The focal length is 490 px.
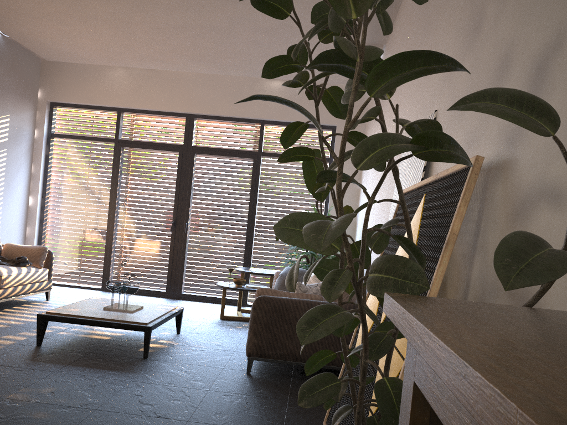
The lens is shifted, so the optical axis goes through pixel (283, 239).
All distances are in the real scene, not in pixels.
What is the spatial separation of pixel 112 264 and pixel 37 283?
1.63 meters

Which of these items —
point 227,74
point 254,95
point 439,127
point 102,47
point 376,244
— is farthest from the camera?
point 227,74

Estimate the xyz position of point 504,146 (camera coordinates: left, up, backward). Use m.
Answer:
(-0.75, 0.31, -1.67)

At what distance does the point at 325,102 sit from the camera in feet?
6.63

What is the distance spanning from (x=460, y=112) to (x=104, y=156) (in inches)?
264

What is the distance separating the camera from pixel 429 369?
29.1 inches

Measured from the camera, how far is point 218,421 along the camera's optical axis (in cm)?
315

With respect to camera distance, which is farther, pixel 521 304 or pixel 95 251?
pixel 95 251

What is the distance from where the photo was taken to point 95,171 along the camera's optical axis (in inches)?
309

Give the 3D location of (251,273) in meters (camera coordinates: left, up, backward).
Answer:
(0.44, -0.46, -6.76)

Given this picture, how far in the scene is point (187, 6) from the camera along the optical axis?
497cm

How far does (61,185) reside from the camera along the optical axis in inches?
310

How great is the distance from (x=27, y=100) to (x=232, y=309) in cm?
444

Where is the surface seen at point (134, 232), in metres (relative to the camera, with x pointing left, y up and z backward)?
(2.37, 0.11, -7.82)

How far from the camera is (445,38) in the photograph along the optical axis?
271cm

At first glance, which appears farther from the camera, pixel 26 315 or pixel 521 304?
pixel 26 315

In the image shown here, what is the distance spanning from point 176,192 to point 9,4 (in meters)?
3.24

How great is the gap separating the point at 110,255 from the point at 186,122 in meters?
2.43

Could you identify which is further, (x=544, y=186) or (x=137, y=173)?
(x=137, y=173)

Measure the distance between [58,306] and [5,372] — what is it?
2723mm

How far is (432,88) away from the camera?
292cm

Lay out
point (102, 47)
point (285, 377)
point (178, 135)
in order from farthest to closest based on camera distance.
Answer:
point (178, 135)
point (102, 47)
point (285, 377)

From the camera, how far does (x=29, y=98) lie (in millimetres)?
7471
